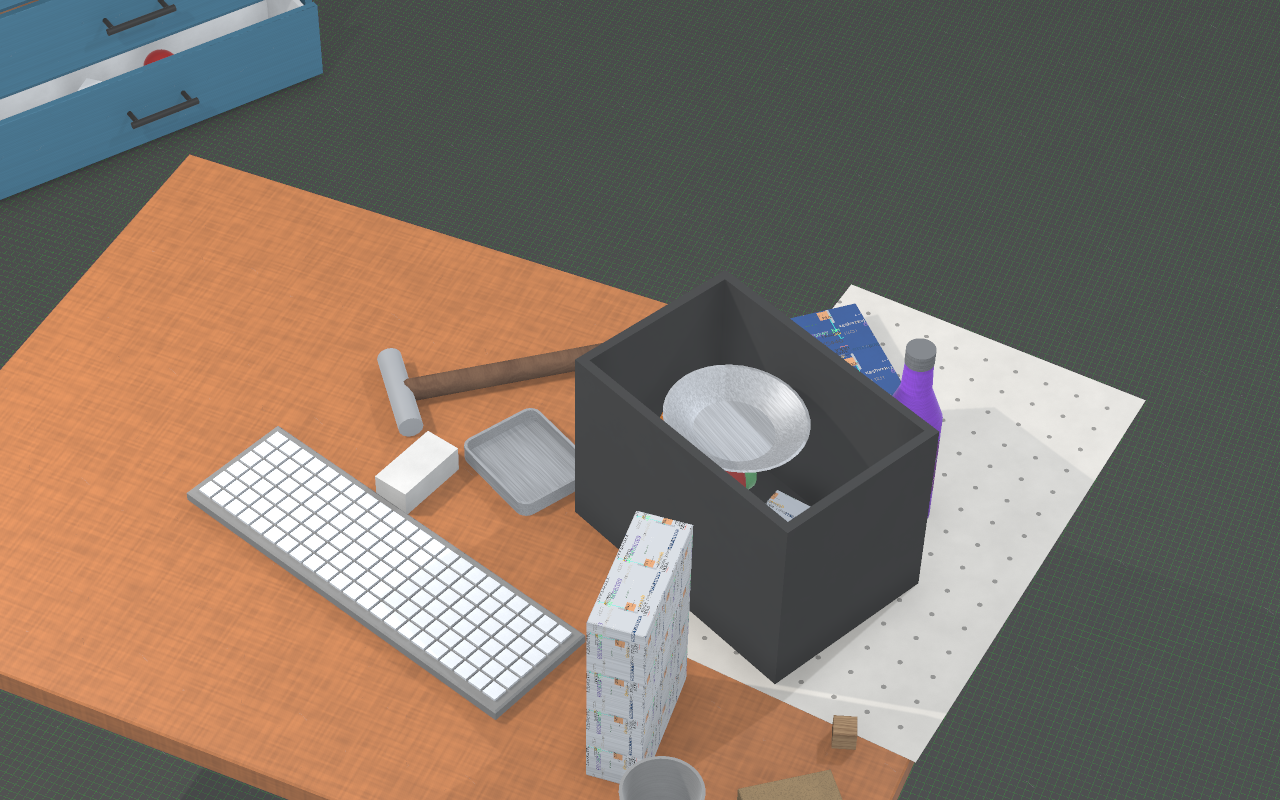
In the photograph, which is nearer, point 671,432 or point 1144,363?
point 671,432

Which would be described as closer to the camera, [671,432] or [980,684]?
[671,432]

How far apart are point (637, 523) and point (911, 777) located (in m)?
1.01

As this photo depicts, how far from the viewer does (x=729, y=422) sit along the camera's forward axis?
104.30 inches

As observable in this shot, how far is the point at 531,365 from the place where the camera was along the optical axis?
2884 millimetres

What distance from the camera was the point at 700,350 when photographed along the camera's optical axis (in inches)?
107.80

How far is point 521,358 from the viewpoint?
2890mm

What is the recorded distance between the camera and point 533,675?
8.513 feet

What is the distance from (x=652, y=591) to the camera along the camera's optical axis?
239.6 centimetres

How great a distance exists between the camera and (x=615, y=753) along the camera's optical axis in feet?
8.17

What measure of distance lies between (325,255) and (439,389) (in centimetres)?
27.1

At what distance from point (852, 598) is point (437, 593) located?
412 millimetres

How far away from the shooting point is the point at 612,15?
14.541 ft

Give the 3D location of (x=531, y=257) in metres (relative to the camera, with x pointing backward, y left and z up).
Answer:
(-4.008, 0.163, 0.213)

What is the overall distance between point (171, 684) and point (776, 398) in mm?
656

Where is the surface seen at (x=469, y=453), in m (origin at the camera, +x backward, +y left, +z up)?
(-2.798, 0.178, -0.056)
